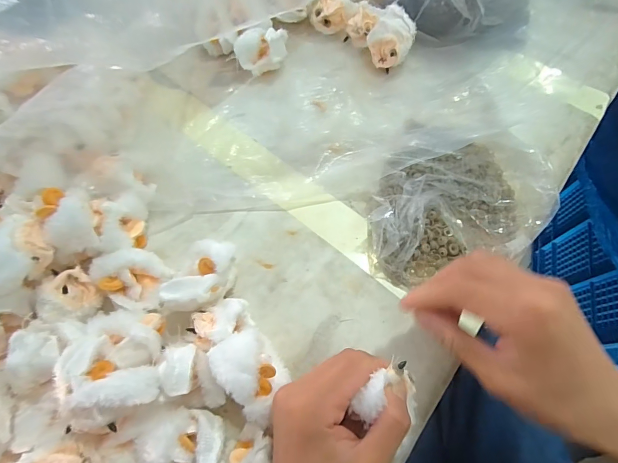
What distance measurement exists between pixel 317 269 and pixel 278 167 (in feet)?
0.395

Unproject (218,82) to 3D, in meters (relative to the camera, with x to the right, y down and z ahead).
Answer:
(-0.108, -0.180, 0.443)

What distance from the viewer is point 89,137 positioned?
0.354m

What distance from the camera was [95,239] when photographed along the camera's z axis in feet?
1.017

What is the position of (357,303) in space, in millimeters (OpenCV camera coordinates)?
(44, 65, 321)

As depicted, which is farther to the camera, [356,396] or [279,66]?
[279,66]

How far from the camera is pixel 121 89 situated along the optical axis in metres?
0.370

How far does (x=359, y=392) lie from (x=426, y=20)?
424 millimetres

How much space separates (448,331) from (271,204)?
210 mm

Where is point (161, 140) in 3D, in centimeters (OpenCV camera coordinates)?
(-15.5, -9.7, 39.4)

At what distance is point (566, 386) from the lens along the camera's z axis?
0.187 m

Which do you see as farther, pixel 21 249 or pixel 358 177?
pixel 358 177

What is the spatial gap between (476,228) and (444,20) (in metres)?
0.258

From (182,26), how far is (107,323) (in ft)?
1.054

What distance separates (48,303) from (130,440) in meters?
0.123

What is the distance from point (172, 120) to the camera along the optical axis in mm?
411

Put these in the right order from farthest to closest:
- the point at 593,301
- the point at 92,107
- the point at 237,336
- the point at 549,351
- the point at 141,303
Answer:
1. the point at 593,301
2. the point at 92,107
3. the point at 141,303
4. the point at 237,336
5. the point at 549,351

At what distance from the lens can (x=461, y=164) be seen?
0.357m

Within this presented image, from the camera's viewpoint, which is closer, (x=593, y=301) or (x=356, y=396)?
(x=356, y=396)

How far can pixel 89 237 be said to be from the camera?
0.999ft

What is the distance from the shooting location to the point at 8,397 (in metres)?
0.258

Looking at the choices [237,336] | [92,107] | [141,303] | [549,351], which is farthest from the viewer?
[92,107]

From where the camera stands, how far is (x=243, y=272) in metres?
0.339
